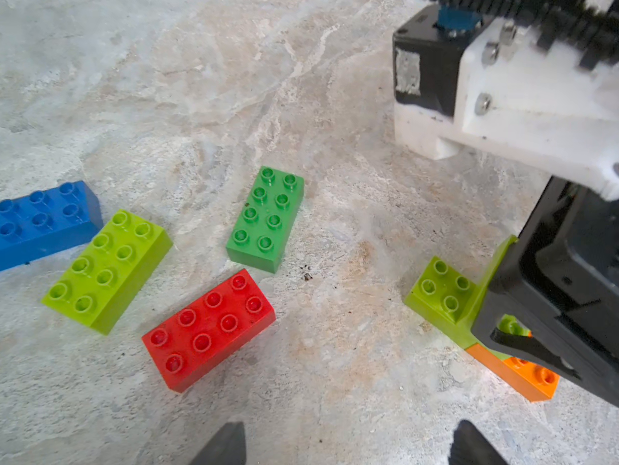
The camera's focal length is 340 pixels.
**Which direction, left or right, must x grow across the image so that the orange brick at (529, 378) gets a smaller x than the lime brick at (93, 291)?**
Left

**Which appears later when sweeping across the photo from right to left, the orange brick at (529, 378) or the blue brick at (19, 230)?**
The blue brick

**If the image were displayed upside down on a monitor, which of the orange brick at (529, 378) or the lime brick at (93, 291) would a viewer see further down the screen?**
The lime brick

